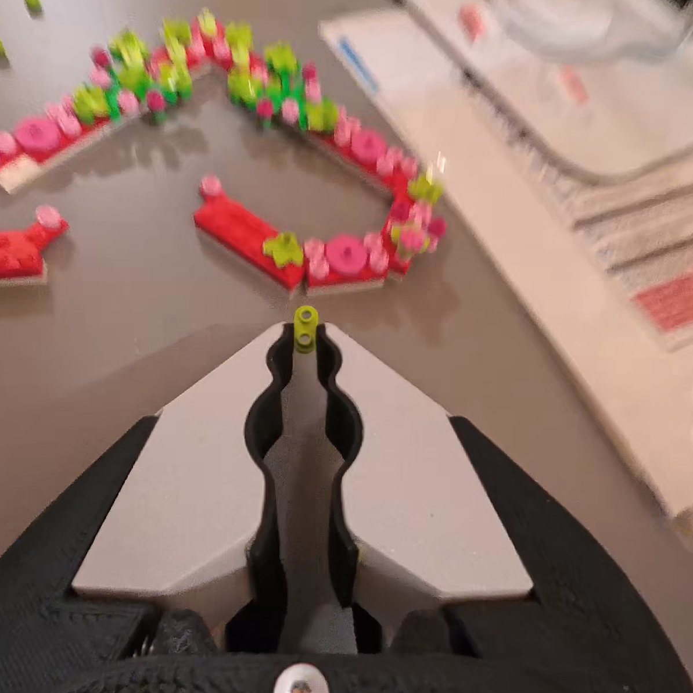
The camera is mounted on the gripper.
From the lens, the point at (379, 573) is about 67 mm away.
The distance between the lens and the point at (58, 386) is 148 mm.
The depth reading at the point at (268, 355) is 114 mm.
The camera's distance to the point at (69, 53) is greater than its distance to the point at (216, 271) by 34 mm.
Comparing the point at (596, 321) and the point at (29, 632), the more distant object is the point at (596, 321).
